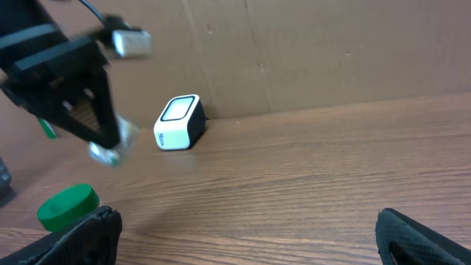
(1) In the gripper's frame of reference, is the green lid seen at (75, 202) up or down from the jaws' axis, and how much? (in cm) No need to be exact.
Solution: 16 centimeters down
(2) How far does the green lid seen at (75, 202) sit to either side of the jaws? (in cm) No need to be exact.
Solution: 23 centimeters left
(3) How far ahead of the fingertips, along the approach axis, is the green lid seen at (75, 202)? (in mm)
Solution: 187 millimeters
